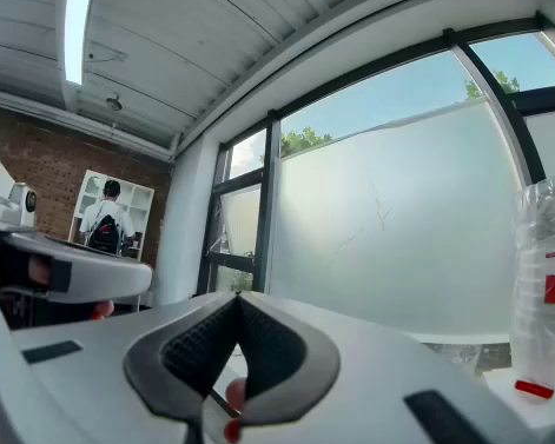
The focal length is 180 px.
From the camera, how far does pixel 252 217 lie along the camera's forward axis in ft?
5.479

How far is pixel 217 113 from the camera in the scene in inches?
67.04

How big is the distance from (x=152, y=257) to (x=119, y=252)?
3.625 feet

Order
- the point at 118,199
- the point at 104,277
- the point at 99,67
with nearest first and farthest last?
1. the point at 104,277
2. the point at 99,67
3. the point at 118,199

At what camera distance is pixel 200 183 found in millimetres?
1925

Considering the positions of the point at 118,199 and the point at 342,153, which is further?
the point at 118,199

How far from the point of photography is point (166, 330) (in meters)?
0.052

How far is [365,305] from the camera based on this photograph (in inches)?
36.33

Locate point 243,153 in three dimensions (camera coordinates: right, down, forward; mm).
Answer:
(-384, -801, 1960)

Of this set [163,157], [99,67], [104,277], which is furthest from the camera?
[163,157]

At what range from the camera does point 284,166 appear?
148.4 cm

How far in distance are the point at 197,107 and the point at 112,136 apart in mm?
1267

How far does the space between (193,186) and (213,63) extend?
4.378 ft

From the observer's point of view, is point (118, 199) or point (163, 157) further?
point (163, 157)

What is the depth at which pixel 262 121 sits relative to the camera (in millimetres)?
1735

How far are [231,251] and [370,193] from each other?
135.1 cm

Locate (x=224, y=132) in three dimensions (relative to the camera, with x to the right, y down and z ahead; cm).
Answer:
(-61.3, -108.4, 191.9)

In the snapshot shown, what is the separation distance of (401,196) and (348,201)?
30.8cm

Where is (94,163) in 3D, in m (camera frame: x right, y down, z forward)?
(-2.501, -0.794, 1.593)

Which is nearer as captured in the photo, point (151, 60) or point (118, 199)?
point (151, 60)

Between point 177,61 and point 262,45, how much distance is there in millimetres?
838

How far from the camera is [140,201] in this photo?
2.020m

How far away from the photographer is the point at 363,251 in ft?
3.258
